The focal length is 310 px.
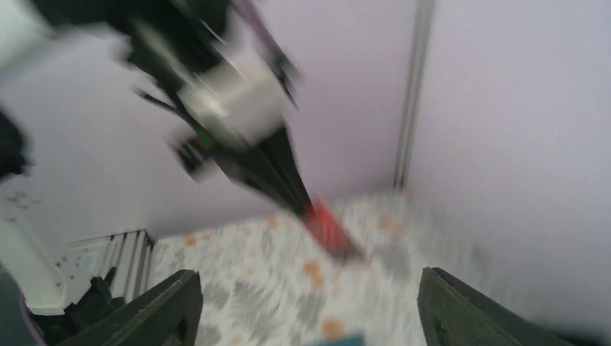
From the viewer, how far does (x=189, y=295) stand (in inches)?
3.53

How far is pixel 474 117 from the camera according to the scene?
639 mm

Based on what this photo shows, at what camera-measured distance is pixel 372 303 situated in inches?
22.40

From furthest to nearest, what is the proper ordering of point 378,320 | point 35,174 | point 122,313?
point 35,174
point 378,320
point 122,313

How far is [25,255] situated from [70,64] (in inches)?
14.78

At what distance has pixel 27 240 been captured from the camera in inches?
14.34

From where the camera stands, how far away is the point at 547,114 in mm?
494

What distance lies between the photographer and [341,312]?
555 mm

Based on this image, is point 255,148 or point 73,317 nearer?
point 255,148

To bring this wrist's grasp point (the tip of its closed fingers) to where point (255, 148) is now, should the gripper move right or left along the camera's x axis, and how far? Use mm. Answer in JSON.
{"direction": "left", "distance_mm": 37}

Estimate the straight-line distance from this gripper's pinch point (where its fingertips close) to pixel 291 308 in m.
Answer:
0.517

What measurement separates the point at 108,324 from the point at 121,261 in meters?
0.740

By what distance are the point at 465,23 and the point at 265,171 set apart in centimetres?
60.1

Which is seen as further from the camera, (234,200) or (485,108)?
(234,200)

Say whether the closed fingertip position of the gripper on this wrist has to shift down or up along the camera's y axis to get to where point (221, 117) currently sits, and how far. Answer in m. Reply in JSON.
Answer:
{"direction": "up", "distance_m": 0.071}

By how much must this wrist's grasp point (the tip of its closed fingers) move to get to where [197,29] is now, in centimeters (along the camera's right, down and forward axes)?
(-8.1, -13.9, 12.5)

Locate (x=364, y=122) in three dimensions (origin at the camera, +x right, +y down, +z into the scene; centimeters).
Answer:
(15.5, -14.3, 82.7)

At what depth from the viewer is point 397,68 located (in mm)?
777

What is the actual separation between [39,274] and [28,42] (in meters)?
0.293

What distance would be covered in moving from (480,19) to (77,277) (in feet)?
2.613

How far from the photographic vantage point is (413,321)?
21.06 inches

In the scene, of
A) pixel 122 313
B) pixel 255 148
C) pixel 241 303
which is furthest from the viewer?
pixel 241 303

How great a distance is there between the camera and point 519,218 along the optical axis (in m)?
0.586

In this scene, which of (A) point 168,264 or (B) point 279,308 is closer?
(B) point 279,308

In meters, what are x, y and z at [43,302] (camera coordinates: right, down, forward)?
(-0.345, 0.166, 0.401)

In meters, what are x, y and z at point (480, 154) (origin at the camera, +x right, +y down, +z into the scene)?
(0.365, -0.044, 0.644)

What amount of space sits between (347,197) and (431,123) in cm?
28.5
